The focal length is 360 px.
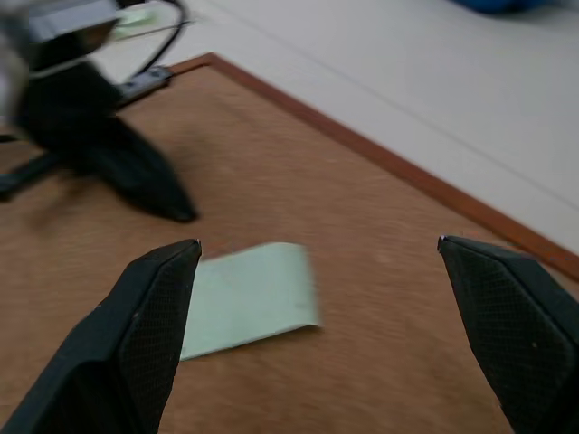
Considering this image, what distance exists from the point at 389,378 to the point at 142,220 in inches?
6.18

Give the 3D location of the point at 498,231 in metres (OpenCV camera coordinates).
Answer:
(0.121, 0.008, 0.201)

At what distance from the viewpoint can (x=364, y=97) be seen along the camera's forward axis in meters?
0.313

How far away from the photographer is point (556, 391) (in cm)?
5.9

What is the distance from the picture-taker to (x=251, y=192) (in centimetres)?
22.5

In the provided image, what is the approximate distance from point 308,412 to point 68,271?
0.461ft

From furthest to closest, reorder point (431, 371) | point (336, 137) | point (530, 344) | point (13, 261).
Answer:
point (336, 137)
point (13, 261)
point (431, 371)
point (530, 344)

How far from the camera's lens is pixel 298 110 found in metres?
0.286

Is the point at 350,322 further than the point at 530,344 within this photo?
Yes

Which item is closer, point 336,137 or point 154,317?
point 154,317

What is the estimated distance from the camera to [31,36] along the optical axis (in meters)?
0.146

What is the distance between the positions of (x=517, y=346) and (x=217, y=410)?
116mm

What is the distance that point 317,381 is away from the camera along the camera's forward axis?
150mm

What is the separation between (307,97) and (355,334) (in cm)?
22.0

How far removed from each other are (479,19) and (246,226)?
0.427 metres

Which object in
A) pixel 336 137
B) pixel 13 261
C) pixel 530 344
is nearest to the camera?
pixel 530 344

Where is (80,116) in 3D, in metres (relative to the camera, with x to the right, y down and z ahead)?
(-0.110, -0.055, 0.188)

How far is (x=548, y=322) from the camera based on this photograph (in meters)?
0.061

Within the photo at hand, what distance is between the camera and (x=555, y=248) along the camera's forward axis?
192 millimetres

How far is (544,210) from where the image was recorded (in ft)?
0.722

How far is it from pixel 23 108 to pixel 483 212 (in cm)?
26.2

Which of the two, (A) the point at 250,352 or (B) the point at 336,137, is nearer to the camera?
(A) the point at 250,352

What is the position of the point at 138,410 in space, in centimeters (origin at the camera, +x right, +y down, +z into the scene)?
(-2.6, 3.4, 6.2)
